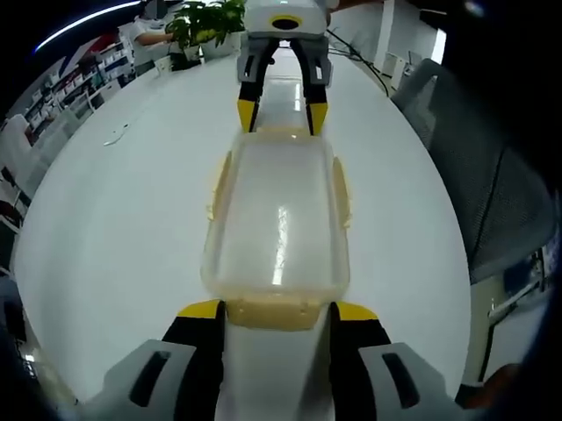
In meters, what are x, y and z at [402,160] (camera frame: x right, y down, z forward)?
(0.170, -0.077, 0.205)

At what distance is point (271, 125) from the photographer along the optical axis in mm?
229

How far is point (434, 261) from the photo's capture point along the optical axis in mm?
137

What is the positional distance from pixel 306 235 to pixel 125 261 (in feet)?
0.583

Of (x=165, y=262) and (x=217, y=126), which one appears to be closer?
(x=165, y=262)

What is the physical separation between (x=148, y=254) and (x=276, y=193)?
13.4cm

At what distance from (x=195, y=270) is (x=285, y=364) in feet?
0.332

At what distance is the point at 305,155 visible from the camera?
0.193m

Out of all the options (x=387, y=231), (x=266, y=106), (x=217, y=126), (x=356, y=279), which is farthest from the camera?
(x=266, y=106)

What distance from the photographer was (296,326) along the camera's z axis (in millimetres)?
111

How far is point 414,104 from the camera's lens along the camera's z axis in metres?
0.277

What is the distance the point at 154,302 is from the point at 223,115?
0.862 feet

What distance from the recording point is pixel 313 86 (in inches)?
6.21

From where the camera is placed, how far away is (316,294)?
124mm

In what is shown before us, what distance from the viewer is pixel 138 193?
17.5 cm

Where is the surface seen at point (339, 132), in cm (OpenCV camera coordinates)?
(8.4, -11.7, 22.6)

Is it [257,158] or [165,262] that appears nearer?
[165,262]
